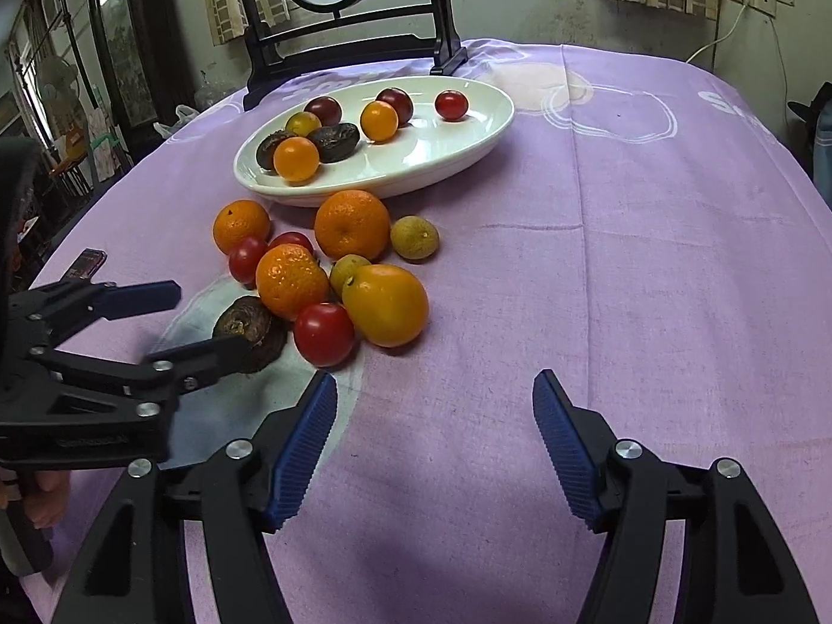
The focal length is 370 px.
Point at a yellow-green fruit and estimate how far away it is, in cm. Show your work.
Pixel: (415, 240)
Opposite edges: (390, 238), (439, 238)
Size in pixels = 439 - 390 = 49 px
True size: about 2.8 cm
Depth = focal length * true size / size in pixels = 370 * 2.8 / 49 = 21.1 cm
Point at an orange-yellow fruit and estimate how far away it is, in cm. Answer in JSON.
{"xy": [242, 218], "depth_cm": 22.8}
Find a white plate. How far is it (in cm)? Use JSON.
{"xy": [422, 140], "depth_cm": 31.4}
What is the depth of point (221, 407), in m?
0.162
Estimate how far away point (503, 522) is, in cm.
11.5
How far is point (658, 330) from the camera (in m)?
0.160
